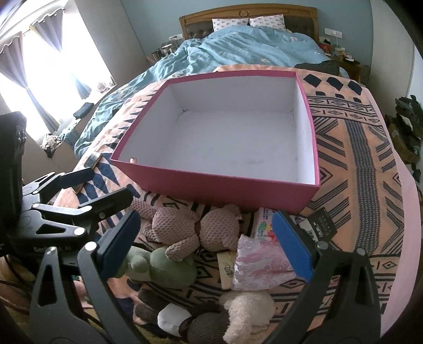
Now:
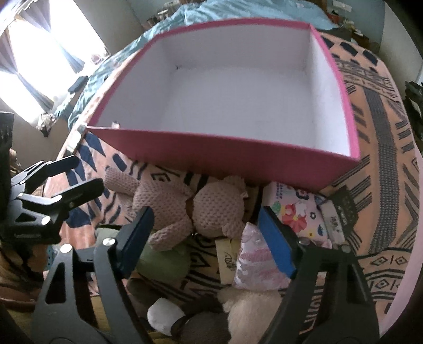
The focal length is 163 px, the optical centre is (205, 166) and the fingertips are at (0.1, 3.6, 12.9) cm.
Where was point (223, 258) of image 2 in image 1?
[223, 267]
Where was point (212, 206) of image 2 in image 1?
[214, 225]
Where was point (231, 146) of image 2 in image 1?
[228, 183]
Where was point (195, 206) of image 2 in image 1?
[202, 226]
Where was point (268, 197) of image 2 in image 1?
[257, 219]
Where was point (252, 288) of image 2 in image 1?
[246, 288]
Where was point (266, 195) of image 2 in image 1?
[256, 218]
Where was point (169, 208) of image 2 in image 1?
[182, 228]
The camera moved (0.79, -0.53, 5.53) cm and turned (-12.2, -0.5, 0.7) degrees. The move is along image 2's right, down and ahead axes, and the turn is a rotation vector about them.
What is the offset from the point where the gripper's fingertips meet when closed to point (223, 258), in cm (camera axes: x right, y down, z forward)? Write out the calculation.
In image 1: (223, 267)
Lens distortion: too large to triangulate
Estimated depth ≈ 14.7 cm
Right of the camera ≈ 1.9 cm
Down from the camera ≈ 9.5 cm
Offset = (right, down, depth) − fingertips = (1.9, 9.5, 14.7) − (0.1, 3.6, 12.9) = (1.8, 5.9, 1.8) cm
Between the fingers? no
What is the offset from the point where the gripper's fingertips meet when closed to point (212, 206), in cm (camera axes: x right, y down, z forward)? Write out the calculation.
In image 1: (214, 225)
Lens distortion: too large to triangulate
Estimated depth ≈ 14.6 cm
Right of the camera = (x − centre x) × depth / focal length = (212 − 205) × 14.6 / 163 = 0.6 cm
Down from the camera = (y − centre y) × depth / focal length = (206 − 166) × 14.6 / 163 = 3.6 cm
Offset = (right, down, depth) − fingertips = (0.6, 3.6, 14.6) − (0.1, 3.6, 12.9) = (0.5, 0.0, 1.7) cm
Between the fingers? no
